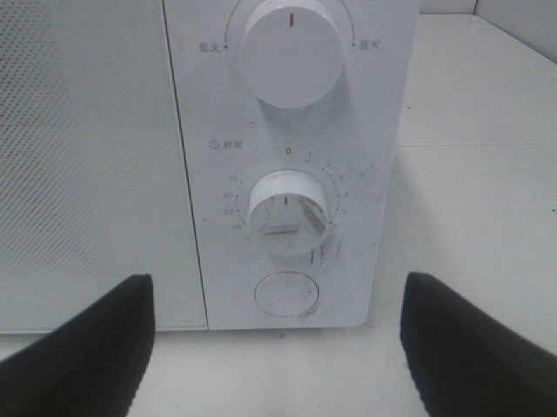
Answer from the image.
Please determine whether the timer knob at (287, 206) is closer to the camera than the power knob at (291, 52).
No

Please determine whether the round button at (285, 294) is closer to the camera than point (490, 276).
Yes

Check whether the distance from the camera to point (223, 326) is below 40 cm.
Yes

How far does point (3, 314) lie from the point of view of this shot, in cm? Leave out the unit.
25.0

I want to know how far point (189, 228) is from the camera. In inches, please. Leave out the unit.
8.5

